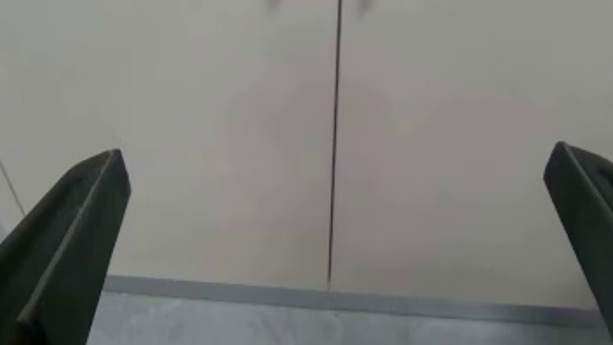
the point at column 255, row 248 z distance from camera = 731 millimeters.
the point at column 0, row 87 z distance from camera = 602 millimeters.
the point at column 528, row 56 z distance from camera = 531 millimeters.
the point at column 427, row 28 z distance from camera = 523 millimeters.
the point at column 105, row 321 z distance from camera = 851 millimeters.
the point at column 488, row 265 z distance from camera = 713 millimeters.
